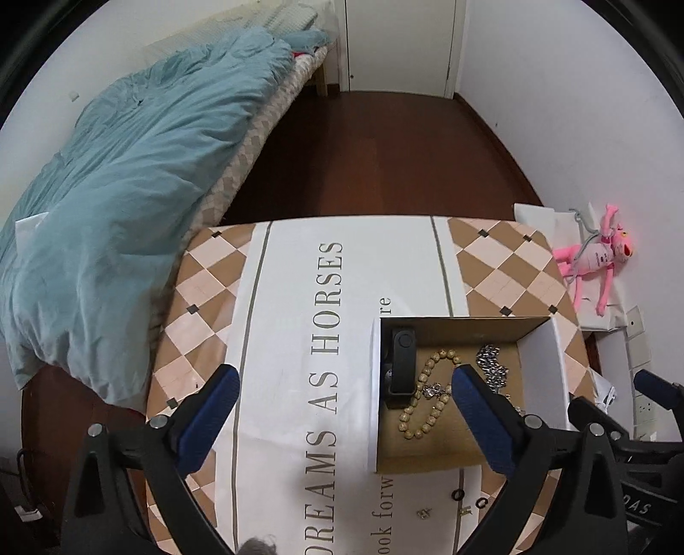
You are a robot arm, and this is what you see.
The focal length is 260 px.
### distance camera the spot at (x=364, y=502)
18.6 cm

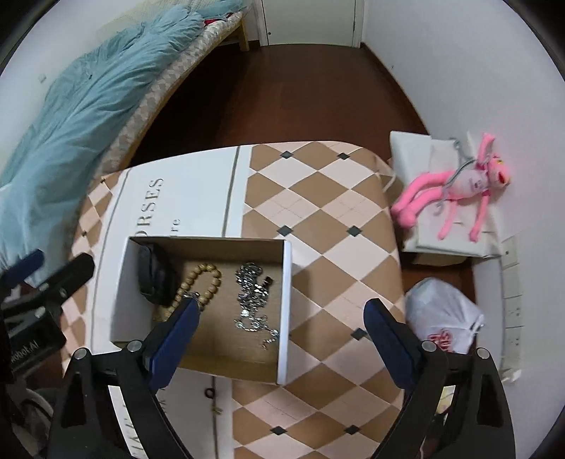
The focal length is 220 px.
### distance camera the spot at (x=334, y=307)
22.4 cm

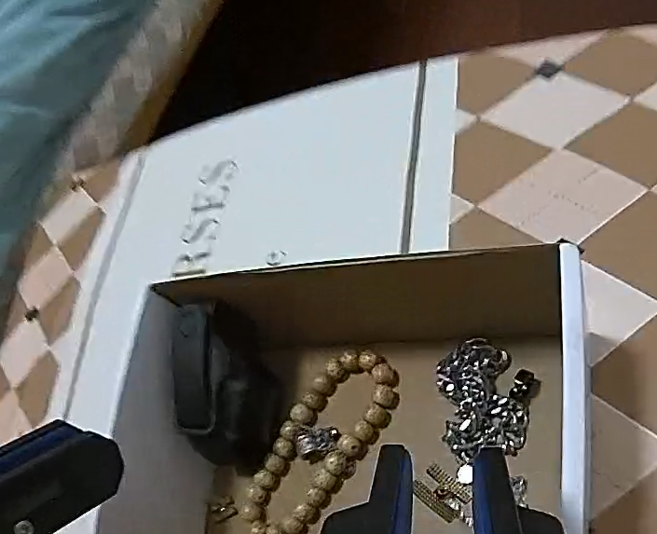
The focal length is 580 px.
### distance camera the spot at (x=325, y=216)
31.3 cm

